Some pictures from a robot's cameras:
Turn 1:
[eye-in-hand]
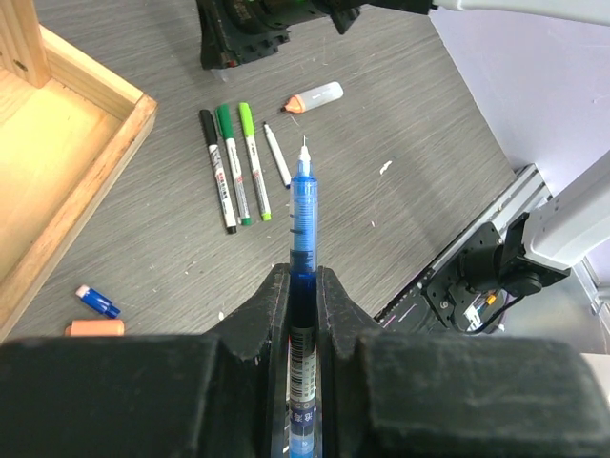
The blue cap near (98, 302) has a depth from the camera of 33 centimeters.
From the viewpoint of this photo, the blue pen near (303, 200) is 12 centimeters away.
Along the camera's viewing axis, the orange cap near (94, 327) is 32 centimeters out.
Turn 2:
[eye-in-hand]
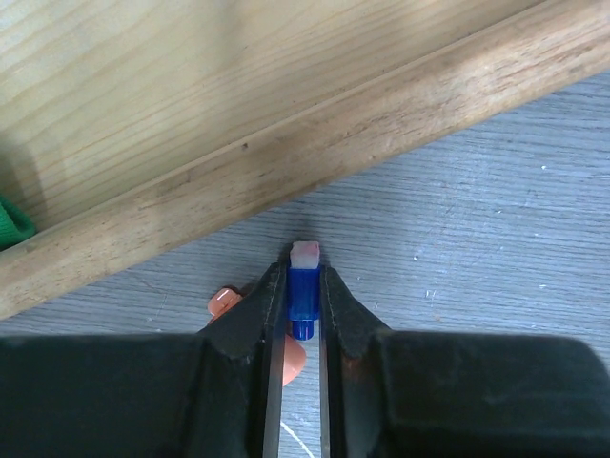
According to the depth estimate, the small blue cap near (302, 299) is 14 centimeters from the camera.
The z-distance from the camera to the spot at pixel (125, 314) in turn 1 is 34 centimeters.
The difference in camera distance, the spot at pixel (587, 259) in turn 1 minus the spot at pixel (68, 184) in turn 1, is 38 centimeters.
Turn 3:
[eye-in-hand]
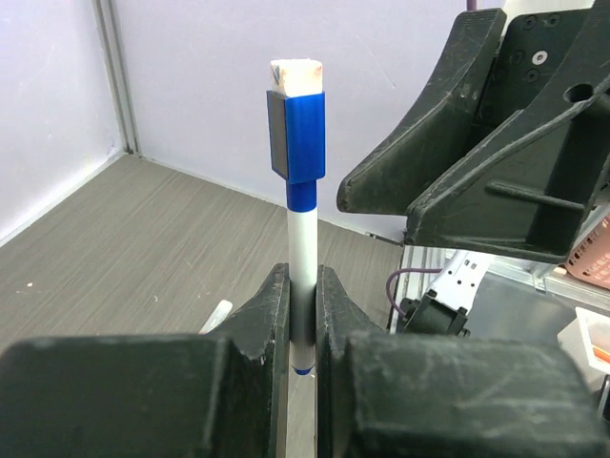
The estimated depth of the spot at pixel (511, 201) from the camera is 14 centimeters.
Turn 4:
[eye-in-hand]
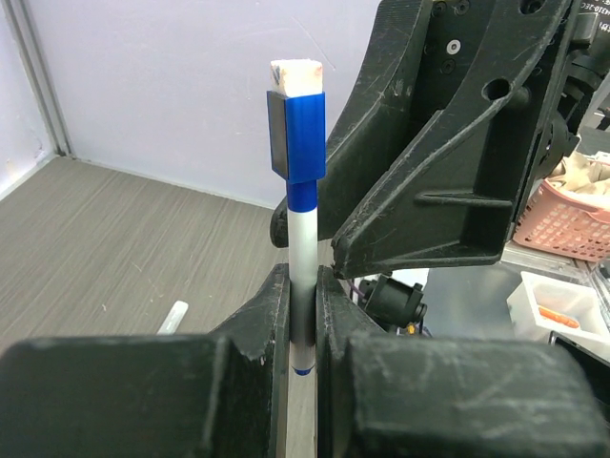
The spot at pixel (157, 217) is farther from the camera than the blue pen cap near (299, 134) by 67 centimeters.
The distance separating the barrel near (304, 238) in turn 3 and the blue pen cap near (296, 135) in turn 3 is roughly 3 centimeters.
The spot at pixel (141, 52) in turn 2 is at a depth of 12 centimeters.
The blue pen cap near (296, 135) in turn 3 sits 10 centimeters from the camera.
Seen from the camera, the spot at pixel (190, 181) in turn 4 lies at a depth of 90 centimeters.
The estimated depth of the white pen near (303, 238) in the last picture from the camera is 11 centimeters.
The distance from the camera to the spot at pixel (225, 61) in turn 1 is 36 centimeters.
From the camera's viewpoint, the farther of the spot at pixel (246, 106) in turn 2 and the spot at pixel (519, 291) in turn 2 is the spot at pixel (519, 291) in turn 2.
